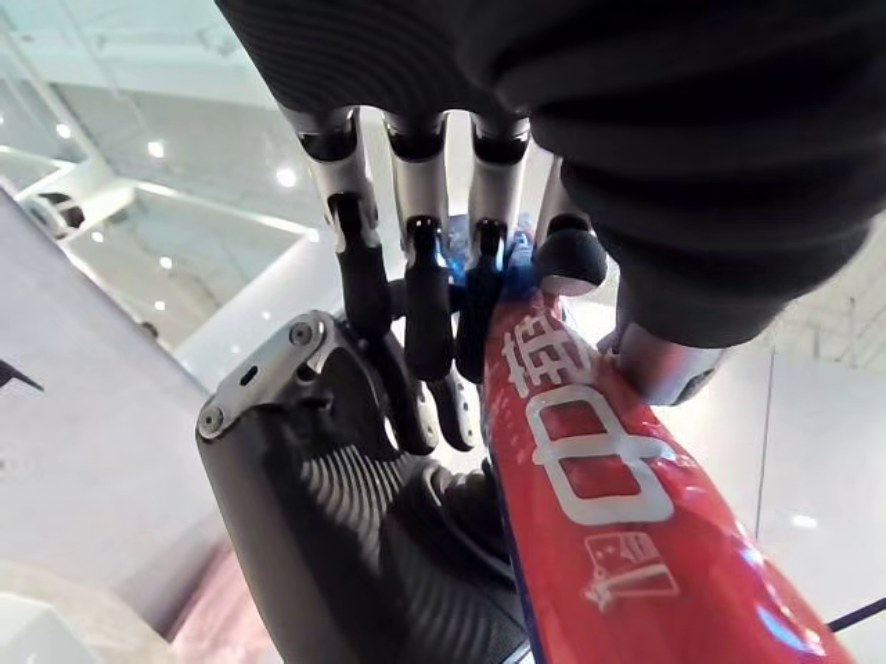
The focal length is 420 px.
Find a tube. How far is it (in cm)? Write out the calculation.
Location: (595, 469)
Endpoints: (523, 604), (700, 464)
Apparent span = sqrt((700 - 523)**2 + (604 - 464)**2) = 226 px
True span ~ 4.6 cm
Distance = focal length * true span / apparent span = 420 * 4.6 / 226 = 8.5 cm
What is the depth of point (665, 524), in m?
0.07
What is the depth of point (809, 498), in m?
1.16
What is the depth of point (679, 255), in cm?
7.2
